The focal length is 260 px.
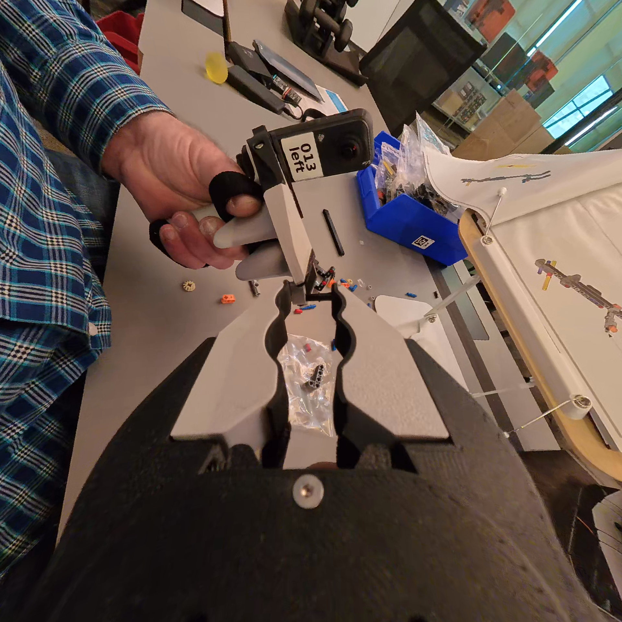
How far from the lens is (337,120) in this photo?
0.212 meters

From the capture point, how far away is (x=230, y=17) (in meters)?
0.727

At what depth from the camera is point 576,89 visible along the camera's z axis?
4.089m

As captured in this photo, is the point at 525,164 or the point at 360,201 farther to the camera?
the point at 360,201

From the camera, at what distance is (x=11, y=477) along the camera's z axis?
18.9 centimetres

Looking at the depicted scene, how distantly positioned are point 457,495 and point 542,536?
0.014 m

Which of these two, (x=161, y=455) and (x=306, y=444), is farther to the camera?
(x=306, y=444)

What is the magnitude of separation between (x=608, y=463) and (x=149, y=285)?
46.8cm

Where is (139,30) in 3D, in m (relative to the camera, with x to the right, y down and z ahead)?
(-0.825, -1.348, 1.255)

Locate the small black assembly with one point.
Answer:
(327, 279)

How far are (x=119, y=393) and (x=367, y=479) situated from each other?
24.4cm

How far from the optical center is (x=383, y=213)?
492 millimetres

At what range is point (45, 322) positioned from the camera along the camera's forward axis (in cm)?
13.9

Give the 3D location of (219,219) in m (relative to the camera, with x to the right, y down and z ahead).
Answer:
(-0.070, -0.071, 0.201)

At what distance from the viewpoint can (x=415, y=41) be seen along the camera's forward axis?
1049 mm

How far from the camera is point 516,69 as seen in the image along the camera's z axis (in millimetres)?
4105

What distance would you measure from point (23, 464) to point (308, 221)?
43.0 cm

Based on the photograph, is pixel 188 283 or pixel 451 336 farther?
pixel 451 336
